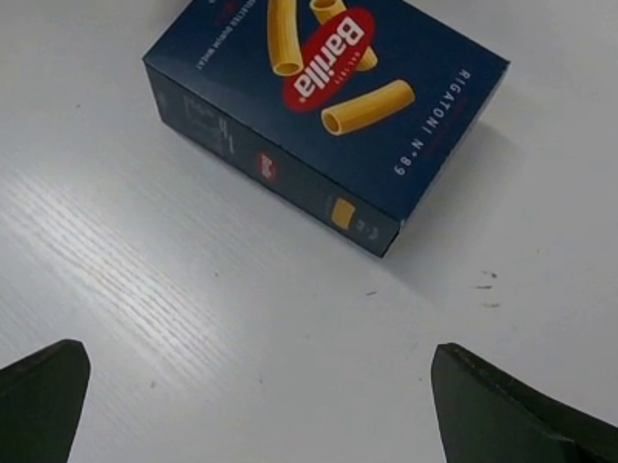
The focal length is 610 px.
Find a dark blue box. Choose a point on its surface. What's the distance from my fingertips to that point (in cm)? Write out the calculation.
Where the fingertips would meet: at (257, 356), depth ≈ 14.9 cm
Dark blue box: at (269, 65), depth ≈ 38.1 cm
Forward = object depth - fingertip depth = 38.1 - 14.9 = 23.2 cm
Right of the fingertips ≈ -0.1 cm
Down from the fingertips ≈ -15.3 cm
Distance = sqrt(forward^2 + right^2 + down^2) = sqrt(23.2^2 + (-0.1)^2 + (-15.3)^2) = 27.8 cm
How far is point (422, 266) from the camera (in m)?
0.430
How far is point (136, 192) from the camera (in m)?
0.437
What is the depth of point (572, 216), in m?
0.445
